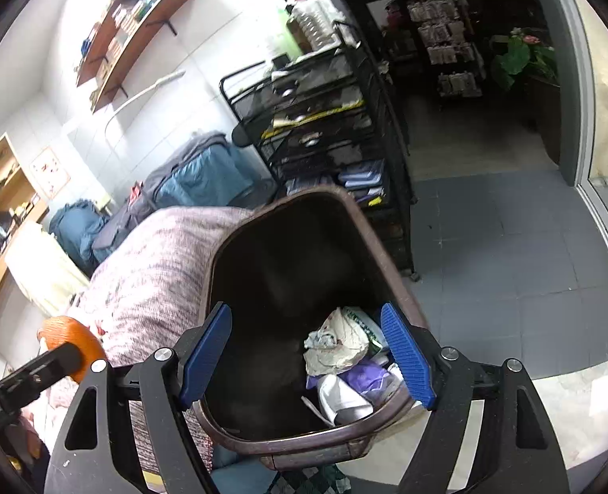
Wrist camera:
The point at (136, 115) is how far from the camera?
Roughly 1271mm
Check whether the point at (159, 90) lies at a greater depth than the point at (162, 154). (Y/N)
N
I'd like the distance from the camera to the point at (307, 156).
Roughly 648mm
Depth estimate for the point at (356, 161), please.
Roughly 619mm
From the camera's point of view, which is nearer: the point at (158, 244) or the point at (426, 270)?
The point at (158, 244)
